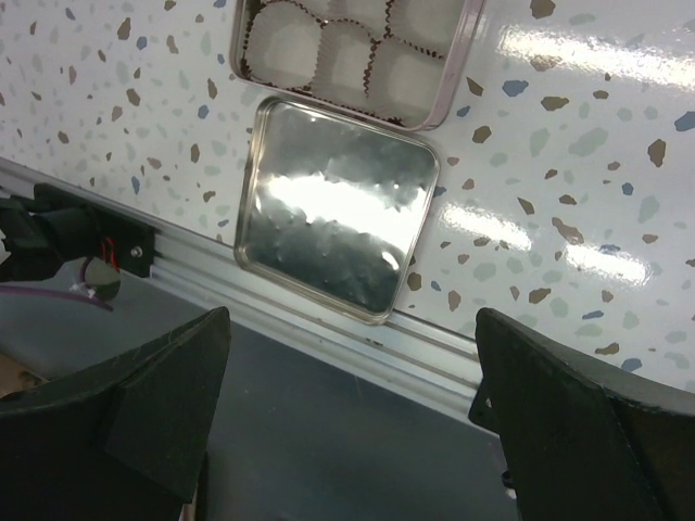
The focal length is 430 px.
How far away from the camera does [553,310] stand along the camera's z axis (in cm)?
37.2

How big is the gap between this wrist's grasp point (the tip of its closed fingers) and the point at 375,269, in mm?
271

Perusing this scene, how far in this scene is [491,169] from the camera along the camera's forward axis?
1.171ft

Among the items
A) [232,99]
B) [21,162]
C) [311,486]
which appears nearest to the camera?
[232,99]

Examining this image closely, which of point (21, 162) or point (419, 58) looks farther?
point (21, 162)

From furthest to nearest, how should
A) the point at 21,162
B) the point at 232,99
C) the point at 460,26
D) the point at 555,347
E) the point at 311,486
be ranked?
the point at 21,162, the point at 311,486, the point at 232,99, the point at 460,26, the point at 555,347

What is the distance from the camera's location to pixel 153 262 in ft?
1.74

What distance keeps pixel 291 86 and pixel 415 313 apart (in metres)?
0.24

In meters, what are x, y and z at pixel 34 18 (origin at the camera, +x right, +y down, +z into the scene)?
(-0.374, -0.289, 0.492)

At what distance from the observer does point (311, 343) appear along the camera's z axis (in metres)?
0.47

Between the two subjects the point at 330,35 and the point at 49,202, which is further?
the point at 49,202

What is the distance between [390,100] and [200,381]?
0.997 ft

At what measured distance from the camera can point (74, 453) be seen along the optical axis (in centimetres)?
6.8

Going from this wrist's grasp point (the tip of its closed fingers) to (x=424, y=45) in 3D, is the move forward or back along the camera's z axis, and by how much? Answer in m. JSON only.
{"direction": "forward", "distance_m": 0.174}

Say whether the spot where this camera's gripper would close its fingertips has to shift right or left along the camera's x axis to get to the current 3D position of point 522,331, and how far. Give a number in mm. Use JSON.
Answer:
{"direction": "right", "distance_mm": 47}

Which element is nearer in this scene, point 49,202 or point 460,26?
point 460,26

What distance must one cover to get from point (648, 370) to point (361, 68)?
0.35 metres

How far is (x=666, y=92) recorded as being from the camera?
0.30 meters

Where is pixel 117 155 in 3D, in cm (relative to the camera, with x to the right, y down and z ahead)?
(-28.5, -13.3, 50.6)

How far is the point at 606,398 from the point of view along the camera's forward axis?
0.236ft

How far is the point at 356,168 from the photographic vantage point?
39.8 centimetres

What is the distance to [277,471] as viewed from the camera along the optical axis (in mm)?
554

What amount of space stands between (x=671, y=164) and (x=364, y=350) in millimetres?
311

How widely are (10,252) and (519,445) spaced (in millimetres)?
499

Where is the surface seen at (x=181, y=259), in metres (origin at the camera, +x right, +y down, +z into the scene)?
(-0.209, -0.009, 0.512)

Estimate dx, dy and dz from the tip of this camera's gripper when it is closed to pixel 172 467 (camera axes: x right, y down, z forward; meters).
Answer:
(-0.043, 0.031, -0.047)

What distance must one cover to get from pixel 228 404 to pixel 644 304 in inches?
18.69
